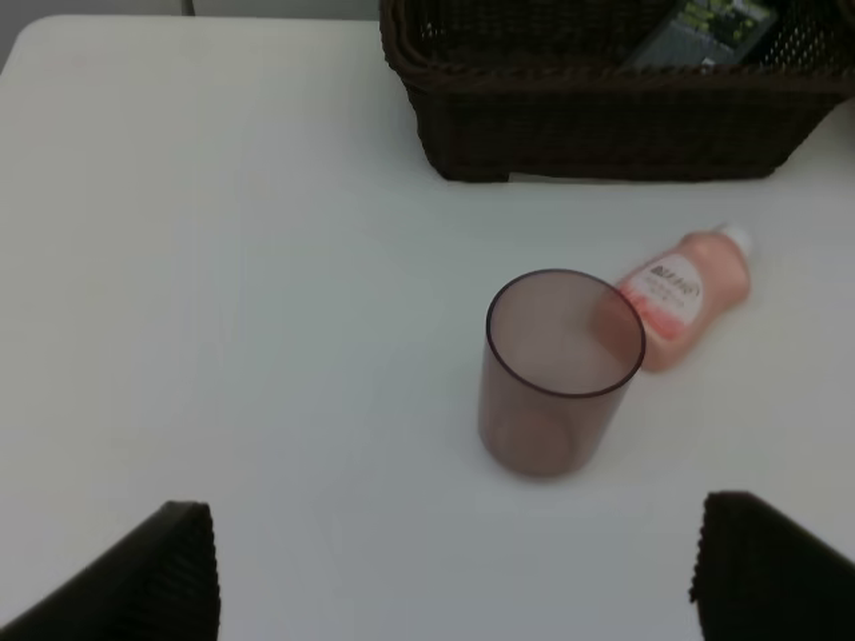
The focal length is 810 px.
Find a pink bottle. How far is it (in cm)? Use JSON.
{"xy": [699, 279], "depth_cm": 44.2}
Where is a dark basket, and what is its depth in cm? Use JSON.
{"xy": [517, 86], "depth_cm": 45.1}
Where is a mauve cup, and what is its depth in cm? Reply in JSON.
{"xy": [565, 334], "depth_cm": 38.0}
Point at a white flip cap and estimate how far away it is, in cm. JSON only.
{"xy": [738, 234], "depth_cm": 47.3}
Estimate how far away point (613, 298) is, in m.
0.350
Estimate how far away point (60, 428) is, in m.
0.409
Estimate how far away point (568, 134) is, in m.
0.494
